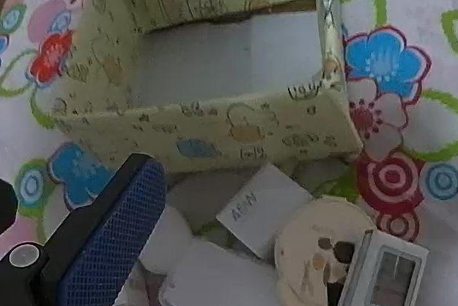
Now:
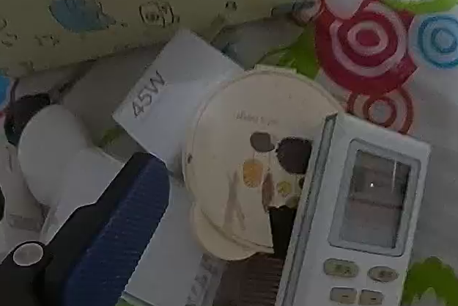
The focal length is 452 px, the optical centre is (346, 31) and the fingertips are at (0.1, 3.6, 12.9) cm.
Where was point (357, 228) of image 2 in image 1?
[381, 296]
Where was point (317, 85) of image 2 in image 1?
[358, 208]
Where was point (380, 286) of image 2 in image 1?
out of view
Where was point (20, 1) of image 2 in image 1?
[156, 137]
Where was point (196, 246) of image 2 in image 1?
[279, 305]
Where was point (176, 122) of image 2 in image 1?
[267, 227]
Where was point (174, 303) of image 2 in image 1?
out of view
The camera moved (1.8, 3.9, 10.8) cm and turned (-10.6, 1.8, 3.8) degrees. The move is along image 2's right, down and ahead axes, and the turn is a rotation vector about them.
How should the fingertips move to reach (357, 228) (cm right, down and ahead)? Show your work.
Match in image 1: (381, 296)
Lens distortion: too large to triangulate
Depth by eye ≈ 15.0 cm
Right of the camera ≈ 0.4 cm
Down from the camera ≈ 7.0 cm
From the fingertips = (right, down, depth) - fingertips = (0.4, 7.0, 15.0) - (0.1, 3.6, 12.9) = (0.3, 3.4, 2.1) cm
Between the fingers? no
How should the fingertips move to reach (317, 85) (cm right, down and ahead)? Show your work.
Match in image 1: (358, 208)
Lens distortion: too large to triangulate
Depth by eye ≈ 18.9 cm
Right of the camera = (x - centre x) * depth / focal length = (317 - 346) * 18.9 / 452 = -1.2 cm
Down from the camera = (y - centre y) * depth / focal length = (85 - 31) * 18.9 / 452 = 2.3 cm
From the fingertips = (right, down, depth) - fingertips = (-1.2, 2.3, 18.9) - (0.1, 3.6, 12.9) = (-1.3, -1.3, 6.0) cm
Between the fingers? no
